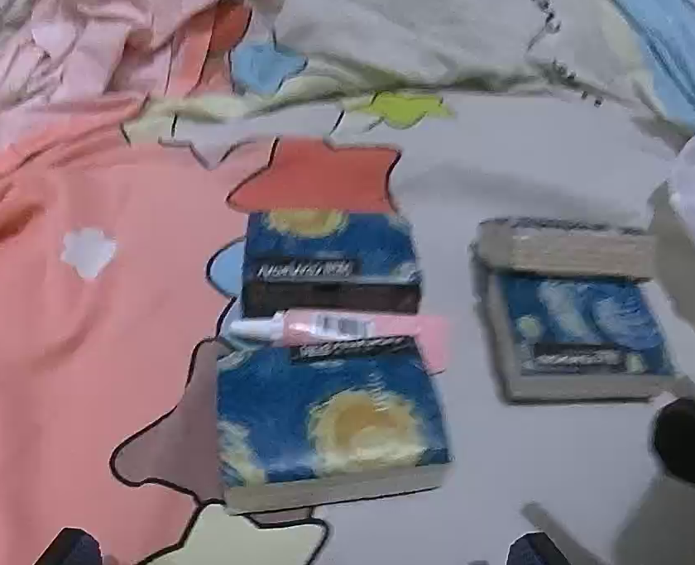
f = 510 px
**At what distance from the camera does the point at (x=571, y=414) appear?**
0.160m

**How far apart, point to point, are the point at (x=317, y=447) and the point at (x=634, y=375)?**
0.109m

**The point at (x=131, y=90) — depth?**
0.322m

